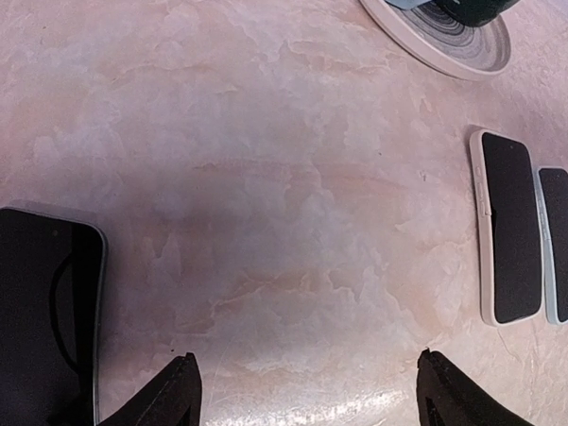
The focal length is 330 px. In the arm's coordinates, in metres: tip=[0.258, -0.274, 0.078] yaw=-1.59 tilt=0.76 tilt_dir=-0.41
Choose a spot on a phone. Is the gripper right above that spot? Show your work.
Phone: at (505, 189)
Where the gripper would land: (258, 339)
Gap right in the picture ≈ 0.184 m
Gap up in the picture ≈ 0.091 m
Picture right, in the arm's axes = (cos(yaw), sin(yaw)) = (cos(-1.59), sin(-1.59)) = (-0.019, -1.000)
Picture up, in the arm's axes = (-sin(yaw), cos(yaw)) = (1.000, -0.019)
Move = gap right × picture right + gap up × picture up = 0.184 × (-0.019, -1.000) + 0.091 × (1.000, -0.019) = (0.088, -0.186) m
Goal = tip + move = (0.258, -0.274) + (0.088, -0.186) = (0.346, -0.460) m
Length of the move = √(0.088² + (-0.186)²) = 0.206 m
Lined up (within 0.02 m)? 0.206 ≥ 0.02, so no
